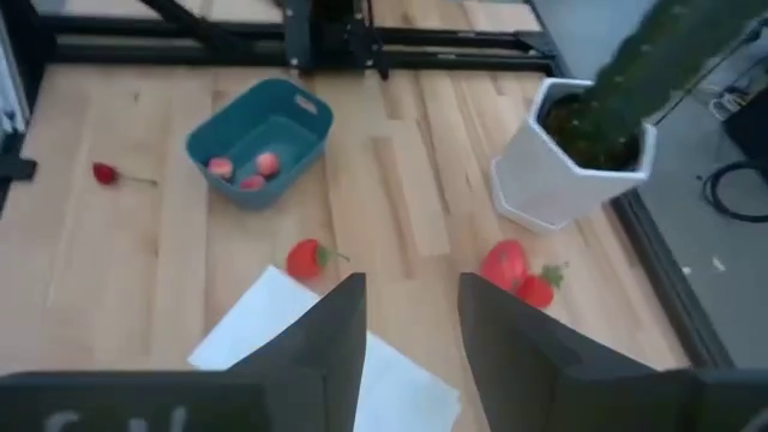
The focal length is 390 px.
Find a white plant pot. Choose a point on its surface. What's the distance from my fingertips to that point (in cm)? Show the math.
Where the fingertips would meet: pixel (419, 284), depth ≈ 10.9 cm
White plant pot: pixel (547, 191), depth ≈ 42.3 cm
Forward = object depth − fingertip depth = 42.3 − 10.9 = 31.4 cm
Right of the fingertips ≈ 17.0 cm
Down from the fingertips ≈ -4.7 cm
Total distance = √(forward² + right² + down²) = √(31.4² + 17.0² + (-4.7)²) = 36.0 cm
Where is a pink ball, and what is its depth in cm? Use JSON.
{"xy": [268, 163], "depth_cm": 45.2}
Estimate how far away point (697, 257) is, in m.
1.577
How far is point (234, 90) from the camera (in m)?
0.523
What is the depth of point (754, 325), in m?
1.462
